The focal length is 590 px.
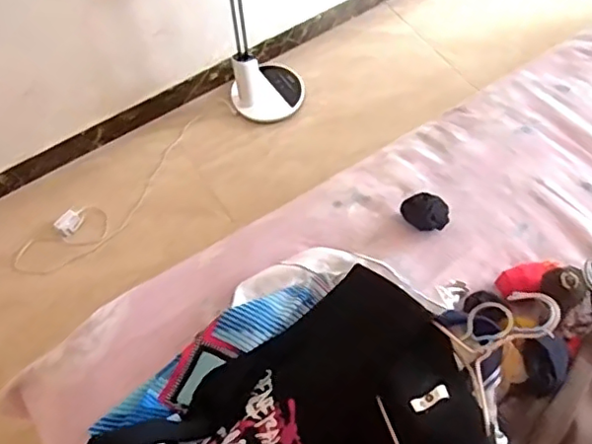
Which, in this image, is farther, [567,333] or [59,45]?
[59,45]

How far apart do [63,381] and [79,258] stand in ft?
2.151

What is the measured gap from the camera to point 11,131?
1.441 m

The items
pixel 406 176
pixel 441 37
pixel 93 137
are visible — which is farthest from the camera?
pixel 441 37

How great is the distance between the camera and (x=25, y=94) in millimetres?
1401

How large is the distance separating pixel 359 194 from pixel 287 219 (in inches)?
5.01

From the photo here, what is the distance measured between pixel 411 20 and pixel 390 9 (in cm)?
7.1

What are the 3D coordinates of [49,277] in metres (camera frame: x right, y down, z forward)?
(-0.593, 0.137, 1.471)

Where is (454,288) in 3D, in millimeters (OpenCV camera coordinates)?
(231, 97, 845)

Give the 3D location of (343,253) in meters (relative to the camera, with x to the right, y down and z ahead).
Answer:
(0.075, 0.049, 0.910)

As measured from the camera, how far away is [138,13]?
1414 mm

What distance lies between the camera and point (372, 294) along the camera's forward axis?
78.6cm

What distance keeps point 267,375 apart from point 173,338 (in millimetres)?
189

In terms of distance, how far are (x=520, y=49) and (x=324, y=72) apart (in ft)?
1.850

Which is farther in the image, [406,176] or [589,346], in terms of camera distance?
[406,176]

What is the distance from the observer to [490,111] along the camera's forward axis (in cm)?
103.8

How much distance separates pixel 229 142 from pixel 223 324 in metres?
0.834

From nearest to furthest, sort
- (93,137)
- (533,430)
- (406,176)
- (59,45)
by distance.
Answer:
(533,430)
(406,176)
(59,45)
(93,137)

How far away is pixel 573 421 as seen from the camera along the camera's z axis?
2.259 feet

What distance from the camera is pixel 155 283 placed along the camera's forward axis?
0.961 metres

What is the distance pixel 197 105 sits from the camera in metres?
1.606

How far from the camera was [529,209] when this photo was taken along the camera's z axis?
91.2 cm
